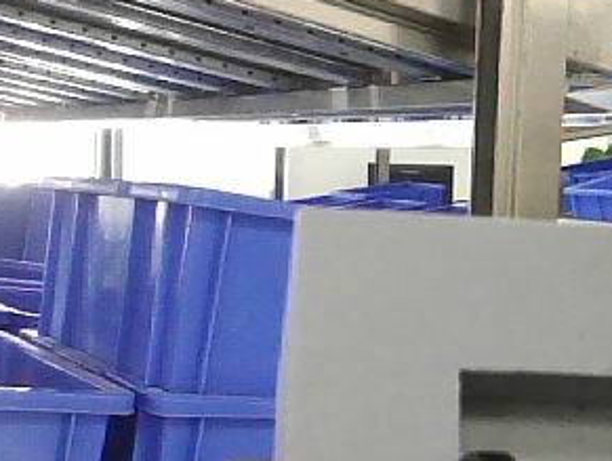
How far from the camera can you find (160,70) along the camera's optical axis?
1337 mm

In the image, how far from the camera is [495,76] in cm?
85.3

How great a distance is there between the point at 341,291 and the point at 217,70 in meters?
1.167

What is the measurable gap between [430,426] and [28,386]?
0.869 meters

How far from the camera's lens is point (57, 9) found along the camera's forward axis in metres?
1.052

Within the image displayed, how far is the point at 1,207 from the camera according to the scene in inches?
72.98

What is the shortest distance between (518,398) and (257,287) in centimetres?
70.7

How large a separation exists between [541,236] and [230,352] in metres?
0.721

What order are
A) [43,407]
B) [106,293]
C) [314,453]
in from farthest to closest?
[106,293], [43,407], [314,453]

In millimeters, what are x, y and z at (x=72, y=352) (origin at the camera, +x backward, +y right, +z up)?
(-956, -210, -111)

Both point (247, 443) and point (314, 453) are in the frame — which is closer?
point (314, 453)

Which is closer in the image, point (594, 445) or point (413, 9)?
point (594, 445)

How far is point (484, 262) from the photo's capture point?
118 mm

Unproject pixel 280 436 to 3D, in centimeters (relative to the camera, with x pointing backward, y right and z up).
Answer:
(-11.2, -0.3, -2.2)

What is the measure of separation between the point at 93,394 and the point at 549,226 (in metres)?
0.666

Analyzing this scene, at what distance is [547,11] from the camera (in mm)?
853

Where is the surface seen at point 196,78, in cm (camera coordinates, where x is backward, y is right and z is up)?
(-140.5, -14.4, 20.0)

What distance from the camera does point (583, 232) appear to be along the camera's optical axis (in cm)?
12.4

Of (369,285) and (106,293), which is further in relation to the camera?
(106,293)

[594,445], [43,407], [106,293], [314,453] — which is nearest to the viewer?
[314,453]

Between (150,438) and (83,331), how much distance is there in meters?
0.186

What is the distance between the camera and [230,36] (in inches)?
42.58

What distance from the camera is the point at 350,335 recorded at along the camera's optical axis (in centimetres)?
11.4
